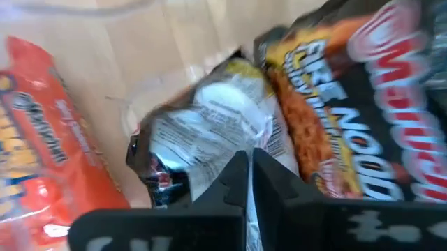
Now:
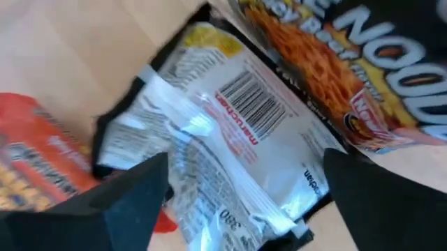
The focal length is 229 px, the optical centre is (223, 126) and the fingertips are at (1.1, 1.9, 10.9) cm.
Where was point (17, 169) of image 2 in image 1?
[14, 118]
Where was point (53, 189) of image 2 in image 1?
[42, 149]
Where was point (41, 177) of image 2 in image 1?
[35, 133]
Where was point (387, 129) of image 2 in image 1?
[340, 191]
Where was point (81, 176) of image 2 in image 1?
[72, 145]
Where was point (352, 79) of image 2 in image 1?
[328, 149]
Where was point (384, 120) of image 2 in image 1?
[340, 184]
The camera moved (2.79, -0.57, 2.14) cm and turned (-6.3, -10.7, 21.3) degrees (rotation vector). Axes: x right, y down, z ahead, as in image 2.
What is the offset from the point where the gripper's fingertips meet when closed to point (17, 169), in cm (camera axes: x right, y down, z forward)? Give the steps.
Same point in image 1: (14, 118)
Lens distortion: small
Without the rotation = (14, 118) rotated by (6.3, 10.7, -21.3) degrees = (87, 155)
Parallax in x = 87 - 17 = 70 px
Pixels from centre = 87 - 223 = -136 px
Depth = (focal length * move right - pixels from centre * move ahead) / parallax = (229 * 2.79 - (-136) * 2.14) / 70 = (638.91 - (-291.04)) / 70 = 929.95 / 70 = 13.3 cm
Right of the camera: about -12.1 cm
Down from the camera: about 2.6 cm
Offset = (right, down, depth) - fingertips = (-12.1, 2.6, 13.3) - (1.1, 1.9, 10.9) = (-13.2, 0.7, 2.4) cm
Between the fingers? no
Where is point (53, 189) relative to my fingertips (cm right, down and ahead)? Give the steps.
Same point in image 1: (42, 149)
Lens distortion: small
Without the rotation = (42, 149) rotated by (6.3, 10.7, -21.3) degrees = (118, 172)
Parallax in x = 118 - 53 = 65 px
Pixels from centre = 118 - 223 = -105 px
Depth = (focal length * move right - pixels from centre * move ahead) / parallax = (229 * 2.79 - (-105) * 2.14) / 65 = (638.91 - (-224.7)) / 65 = 863.61 / 65 = 13.3 cm
Right of the camera: about -10.0 cm
Down from the camera: about 3.8 cm
Offset = (right, down, depth) - fingertips = (-10.0, 3.8, 13.3) - (1.1, 1.9, 10.9) = (-11.1, 1.9, 2.4) cm
Between the fingers? no
